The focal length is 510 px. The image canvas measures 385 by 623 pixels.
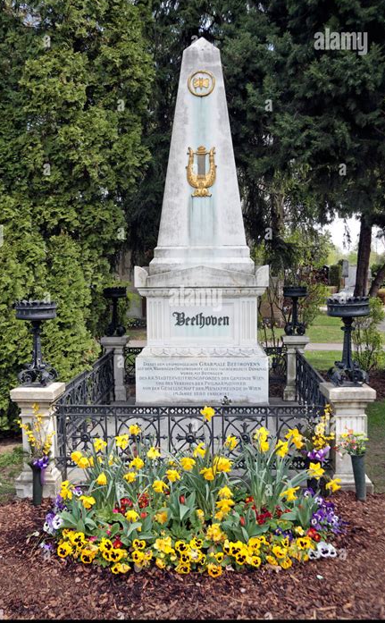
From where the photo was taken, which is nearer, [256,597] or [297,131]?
[256,597]

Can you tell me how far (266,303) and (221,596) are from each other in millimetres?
18864

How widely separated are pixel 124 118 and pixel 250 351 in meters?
4.94

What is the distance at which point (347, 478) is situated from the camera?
4987 millimetres

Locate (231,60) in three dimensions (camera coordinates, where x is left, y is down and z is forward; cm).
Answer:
(-75, -479, 982)

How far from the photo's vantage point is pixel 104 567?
3567mm

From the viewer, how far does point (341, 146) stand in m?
9.18

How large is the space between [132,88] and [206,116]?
2.29m

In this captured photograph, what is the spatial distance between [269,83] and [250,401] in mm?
6119

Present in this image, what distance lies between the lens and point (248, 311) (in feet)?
23.0

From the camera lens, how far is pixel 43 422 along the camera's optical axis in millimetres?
5157

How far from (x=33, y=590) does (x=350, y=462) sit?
3.11 metres

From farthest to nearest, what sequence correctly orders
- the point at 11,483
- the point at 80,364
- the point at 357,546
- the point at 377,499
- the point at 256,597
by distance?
1. the point at 80,364
2. the point at 11,483
3. the point at 377,499
4. the point at 357,546
5. the point at 256,597

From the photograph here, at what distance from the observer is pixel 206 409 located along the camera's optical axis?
4184 millimetres

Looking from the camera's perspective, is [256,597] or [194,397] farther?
[194,397]

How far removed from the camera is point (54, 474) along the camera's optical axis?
16.8ft

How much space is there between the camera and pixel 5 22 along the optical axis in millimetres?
8716

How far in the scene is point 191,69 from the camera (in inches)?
291

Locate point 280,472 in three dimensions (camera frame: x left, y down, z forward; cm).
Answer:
(-71, 130, 409)

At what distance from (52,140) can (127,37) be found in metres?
2.31

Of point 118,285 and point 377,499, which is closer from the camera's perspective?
point 377,499

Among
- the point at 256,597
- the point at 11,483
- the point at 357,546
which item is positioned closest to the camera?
the point at 256,597

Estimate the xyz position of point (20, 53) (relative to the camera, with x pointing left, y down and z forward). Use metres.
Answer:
(2.87, -4.30, 8.59)
